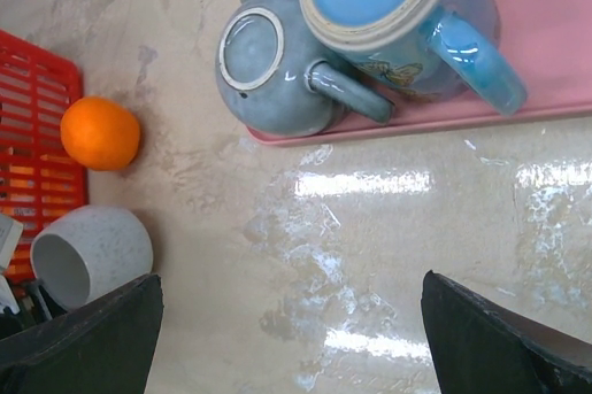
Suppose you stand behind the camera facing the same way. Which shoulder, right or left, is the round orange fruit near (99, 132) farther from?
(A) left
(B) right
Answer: B
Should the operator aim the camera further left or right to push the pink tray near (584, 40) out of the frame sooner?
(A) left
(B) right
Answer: A
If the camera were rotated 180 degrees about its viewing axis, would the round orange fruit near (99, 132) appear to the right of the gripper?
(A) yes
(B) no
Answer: A
